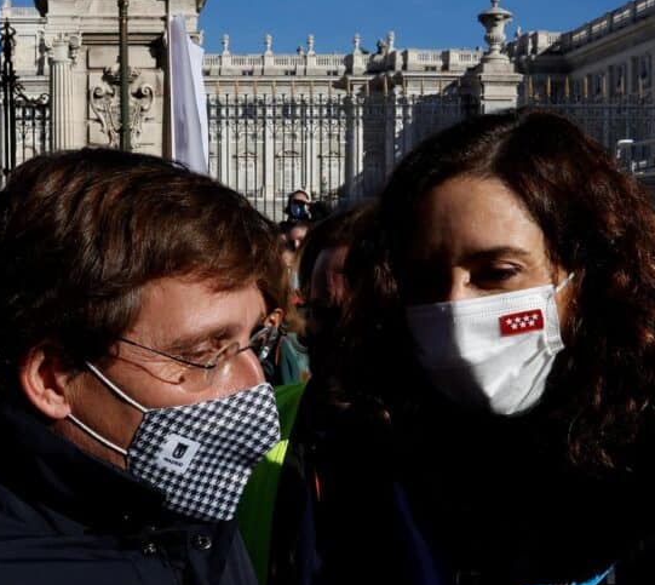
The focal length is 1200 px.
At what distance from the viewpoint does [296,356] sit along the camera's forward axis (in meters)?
5.46

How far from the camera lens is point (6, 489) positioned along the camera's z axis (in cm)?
169

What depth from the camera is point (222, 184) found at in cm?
203

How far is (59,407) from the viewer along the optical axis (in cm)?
180

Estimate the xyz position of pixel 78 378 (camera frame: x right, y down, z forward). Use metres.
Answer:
(-0.38, 0.13, 1.82)

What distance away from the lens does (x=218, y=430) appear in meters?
1.89

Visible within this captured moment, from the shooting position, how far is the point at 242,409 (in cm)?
191

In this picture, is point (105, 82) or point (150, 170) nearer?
point (150, 170)

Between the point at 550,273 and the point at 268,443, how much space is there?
0.58m

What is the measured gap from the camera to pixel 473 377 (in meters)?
2.11

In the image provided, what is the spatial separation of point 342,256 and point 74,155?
8.06 ft

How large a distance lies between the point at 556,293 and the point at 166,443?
733 millimetres

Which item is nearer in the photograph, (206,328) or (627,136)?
(206,328)

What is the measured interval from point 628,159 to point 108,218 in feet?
44.0

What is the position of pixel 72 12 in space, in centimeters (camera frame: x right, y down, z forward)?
(-262, -287, 1239)

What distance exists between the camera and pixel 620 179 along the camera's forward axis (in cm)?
216

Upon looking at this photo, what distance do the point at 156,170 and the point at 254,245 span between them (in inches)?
7.9

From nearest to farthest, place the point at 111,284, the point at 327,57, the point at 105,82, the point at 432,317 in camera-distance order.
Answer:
1. the point at 111,284
2. the point at 432,317
3. the point at 105,82
4. the point at 327,57

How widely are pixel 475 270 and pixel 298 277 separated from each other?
11.1ft

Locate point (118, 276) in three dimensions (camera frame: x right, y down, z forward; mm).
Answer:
(-312, -23, 1784)

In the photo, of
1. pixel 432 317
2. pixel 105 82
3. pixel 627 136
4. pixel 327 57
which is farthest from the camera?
pixel 327 57

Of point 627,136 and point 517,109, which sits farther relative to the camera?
point 627,136

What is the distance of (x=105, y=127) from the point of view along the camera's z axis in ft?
40.7
